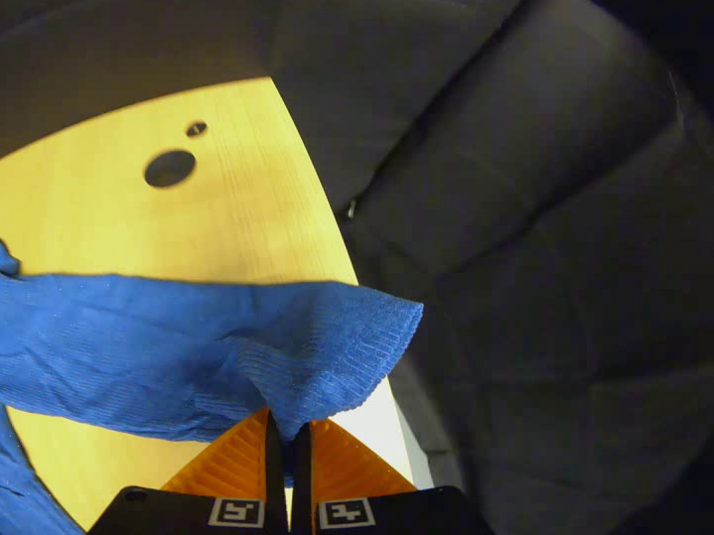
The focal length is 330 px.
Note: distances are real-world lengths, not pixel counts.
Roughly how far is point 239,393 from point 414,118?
55.3cm

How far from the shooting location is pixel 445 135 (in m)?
0.506

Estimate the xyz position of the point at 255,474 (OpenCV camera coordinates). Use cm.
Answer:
(-2.7, 7.4, 7.5)

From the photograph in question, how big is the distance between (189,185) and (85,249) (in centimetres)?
11.0

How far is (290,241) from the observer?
23.7 centimetres

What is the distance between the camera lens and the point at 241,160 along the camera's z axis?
0.836 ft

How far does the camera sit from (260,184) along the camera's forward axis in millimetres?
250

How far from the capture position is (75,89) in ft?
0.652

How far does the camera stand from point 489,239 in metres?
0.612

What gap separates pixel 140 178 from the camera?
0.734 feet

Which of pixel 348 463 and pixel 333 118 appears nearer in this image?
pixel 348 463

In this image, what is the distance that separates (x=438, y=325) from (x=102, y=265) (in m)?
0.738

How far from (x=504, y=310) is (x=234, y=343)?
0.588 metres

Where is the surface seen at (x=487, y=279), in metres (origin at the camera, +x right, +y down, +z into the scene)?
(0.285, 0.024, 0.646)

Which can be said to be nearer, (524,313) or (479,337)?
(524,313)

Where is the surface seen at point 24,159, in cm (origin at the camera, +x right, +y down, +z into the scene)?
(-36.9, -16.5, 19.2)

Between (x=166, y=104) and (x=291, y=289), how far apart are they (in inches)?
10.93

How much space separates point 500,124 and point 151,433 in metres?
0.597

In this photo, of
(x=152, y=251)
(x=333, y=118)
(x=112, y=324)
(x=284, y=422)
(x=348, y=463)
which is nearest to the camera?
(x=348, y=463)

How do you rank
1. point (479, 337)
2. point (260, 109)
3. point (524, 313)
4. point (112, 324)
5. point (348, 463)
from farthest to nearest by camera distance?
point (479, 337) → point (524, 313) → point (260, 109) → point (112, 324) → point (348, 463)

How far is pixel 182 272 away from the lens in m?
0.207

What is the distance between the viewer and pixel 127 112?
246mm

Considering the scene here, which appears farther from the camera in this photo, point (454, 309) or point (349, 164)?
point (454, 309)
